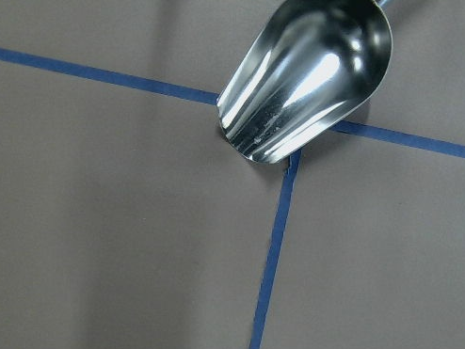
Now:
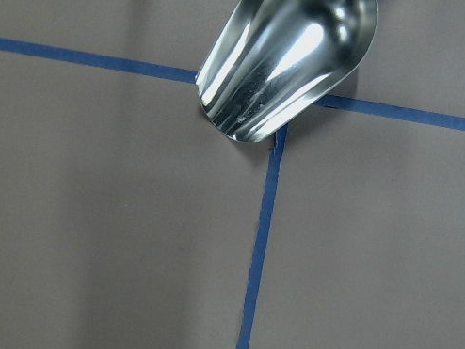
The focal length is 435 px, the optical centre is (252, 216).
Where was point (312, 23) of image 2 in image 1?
[328, 53]
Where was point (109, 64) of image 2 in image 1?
[134, 83]
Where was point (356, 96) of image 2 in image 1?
[368, 123]
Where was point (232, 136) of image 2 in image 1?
[249, 157]
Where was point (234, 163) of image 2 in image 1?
[250, 181]
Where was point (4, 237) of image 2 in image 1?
[25, 245]
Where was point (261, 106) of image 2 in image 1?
[277, 129]
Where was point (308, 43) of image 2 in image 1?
[324, 72]
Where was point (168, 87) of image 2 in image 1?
[190, 107]
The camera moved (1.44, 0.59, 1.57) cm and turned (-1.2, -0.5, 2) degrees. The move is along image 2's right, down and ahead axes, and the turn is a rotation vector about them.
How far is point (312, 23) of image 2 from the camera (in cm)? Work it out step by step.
Same point in image 1: (328, 53)
Lens distortion: small
Corrected for the turn = (328, 53) rotated by (1.2, 0.5, -2) degrees = (327, 40)
Shift in y = 40 - 23 = 17 px
Pixels from centre = 40 - 216 = -176 px
Depth = (focal length × move down - pixels from centre × move ahead) / shift = (435 × 0.59 - (-176) × 1.57) / 17 = (256.65 - (-276.32)) / 17 = 532.97 / 17 = 31.4 cm
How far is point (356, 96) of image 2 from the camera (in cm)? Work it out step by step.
Same point in image 1: (368, 123)
Lens distortion: small
Corrected for the turn = (368, 123) rotated by (1.2, 0.5, -2) degrees = (369, 109)
Shift in x = 369 - 356 = 13 px
Pixels from centre = 369 - 252 = 117 px
Depth = (focal length × move right - pixels from centre × move ahead) / shift = (435 × 1.44 - 117 × 1.57) / 13 = (626.4 - 183.69) / 13 = 442.71 / 13 = 34.1 cm
